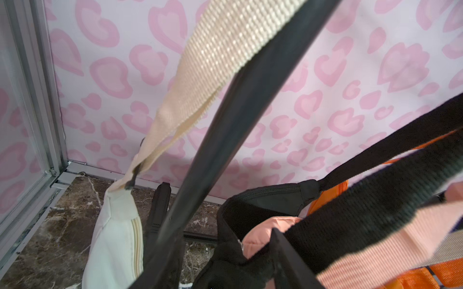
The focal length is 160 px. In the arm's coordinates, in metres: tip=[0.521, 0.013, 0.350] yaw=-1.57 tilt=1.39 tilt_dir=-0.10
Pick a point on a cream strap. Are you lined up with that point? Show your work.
Cream strap: at (237, 26)
Where the gripper would land if it went straight down: below the picture
Offset right in the picture: about -0.040 m
Offset up in the picture: about 0.024 m
Picture right, in the arm's axes = (cos(yaw), sin(yaw)) = (cos(-1.57), sin(-1.57)) = (0.001, -1.000)
Picture up, in the arm's axes = (-sin(yaw), cos(yaw)) = (1.000, 0.001)
Move = offset right * picture right + offset up * picture up = -0.040 * (0.001, -1.000) + 0.024 * (1.000, 0.001) = (0.024, 0.040) m
New position = tip + move = (0.521, 0.013) + (0.024, 0.040) = (0.545, 0.053) m
Distance to move = sqrt(0.024^2 + 0.040^2) = 0.047 m
Lined up (within 0.02 m)? 0.047 >= 0.02, so no
